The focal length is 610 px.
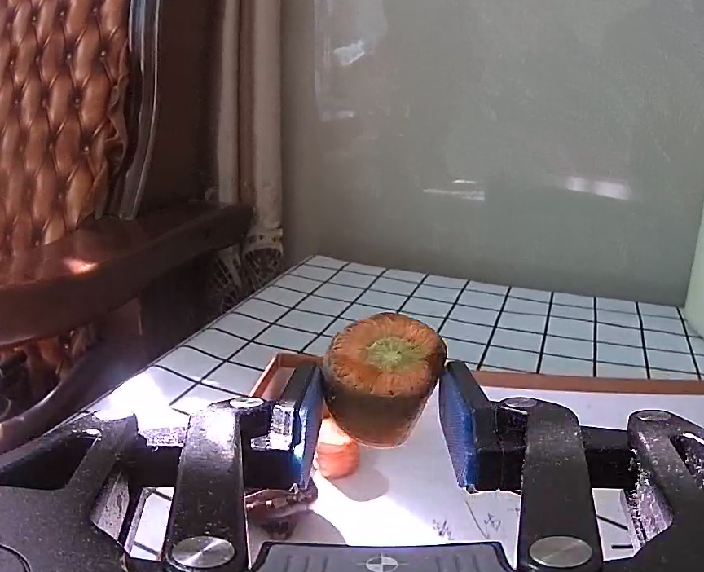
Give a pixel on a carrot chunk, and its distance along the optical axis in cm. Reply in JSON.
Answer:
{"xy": [385, 385], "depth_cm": 14.3}

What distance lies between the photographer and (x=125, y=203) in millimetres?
601

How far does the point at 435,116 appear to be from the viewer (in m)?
0.67

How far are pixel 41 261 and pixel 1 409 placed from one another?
21.0 cm

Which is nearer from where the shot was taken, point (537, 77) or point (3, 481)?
point (3, 481)

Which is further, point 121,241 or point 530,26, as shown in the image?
point 530,26

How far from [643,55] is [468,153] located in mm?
227

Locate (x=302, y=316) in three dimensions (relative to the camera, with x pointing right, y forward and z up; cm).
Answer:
(-4.6, 57.6, -2.9)

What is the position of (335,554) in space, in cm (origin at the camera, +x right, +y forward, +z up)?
(-0.2, 6.5, -3.1)

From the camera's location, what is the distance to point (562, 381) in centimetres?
37.6

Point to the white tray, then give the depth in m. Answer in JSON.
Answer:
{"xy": [620, 386], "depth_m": 0.370}

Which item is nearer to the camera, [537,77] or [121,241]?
[121,241]

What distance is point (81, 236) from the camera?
550 mm

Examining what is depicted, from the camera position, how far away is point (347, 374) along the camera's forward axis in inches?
5.77

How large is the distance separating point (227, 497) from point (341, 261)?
2.127 feet

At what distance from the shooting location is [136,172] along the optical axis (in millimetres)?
601

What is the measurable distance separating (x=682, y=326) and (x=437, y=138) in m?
0.34

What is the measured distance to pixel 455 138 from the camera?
0.67 metres

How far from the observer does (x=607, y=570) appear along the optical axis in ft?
0.20
